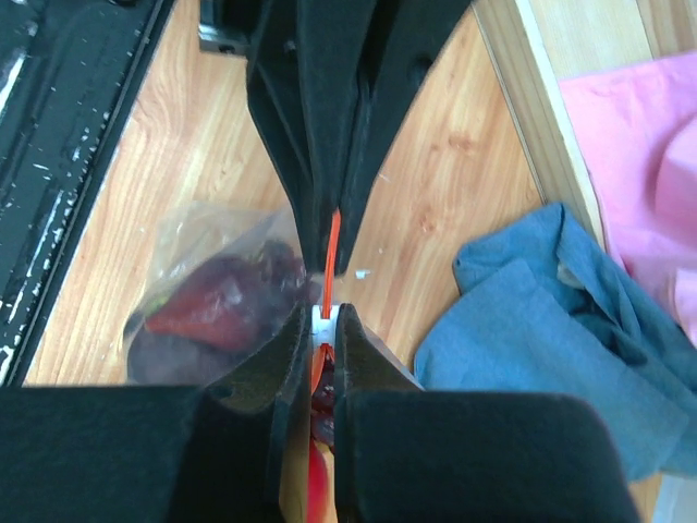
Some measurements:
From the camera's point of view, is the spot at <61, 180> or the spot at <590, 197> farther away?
The spot at <590, 197>
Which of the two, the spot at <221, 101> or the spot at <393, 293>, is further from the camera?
The spot at <393, 293>
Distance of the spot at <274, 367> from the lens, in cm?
Around 8.9 centimetres
